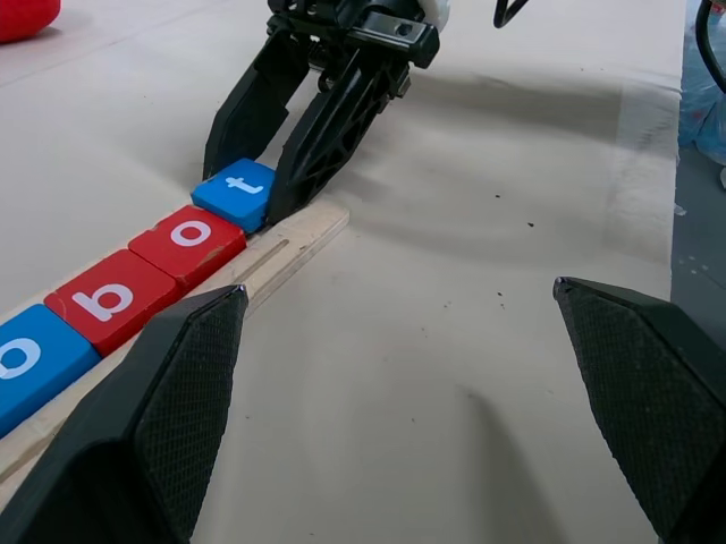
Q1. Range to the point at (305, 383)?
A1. Roughly 0.132 metres

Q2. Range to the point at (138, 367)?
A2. Roughly 0.066 metres

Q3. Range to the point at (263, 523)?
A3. Roughly 0.104 metres

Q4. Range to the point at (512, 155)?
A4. Roughly 0.222 metres

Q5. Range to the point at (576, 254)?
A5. Roughly 0.172 metres

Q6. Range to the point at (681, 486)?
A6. Roughly 0.062 metres

